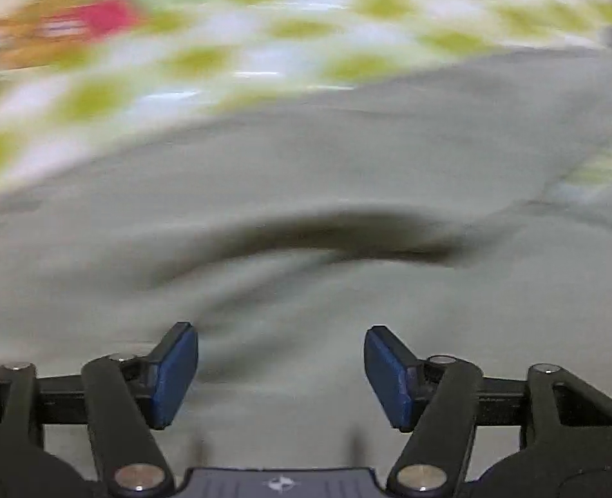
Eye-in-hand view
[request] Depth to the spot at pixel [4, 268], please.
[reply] 265 millimeters
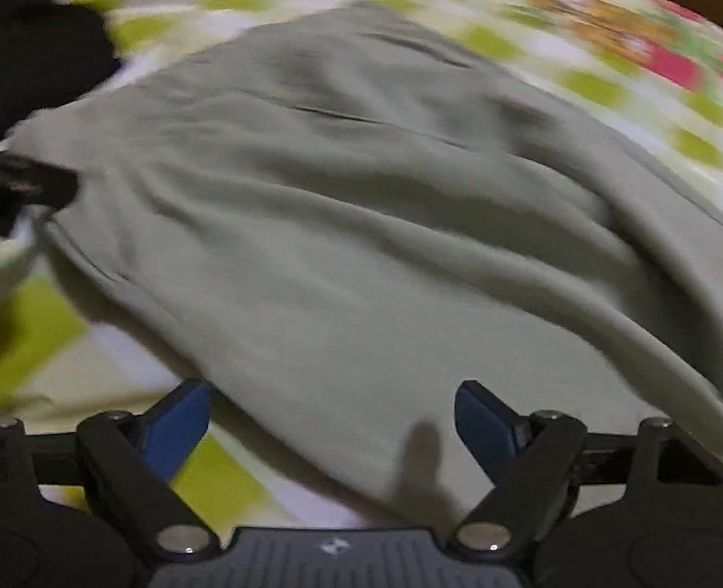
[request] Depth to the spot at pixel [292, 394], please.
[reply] 169 millimeters
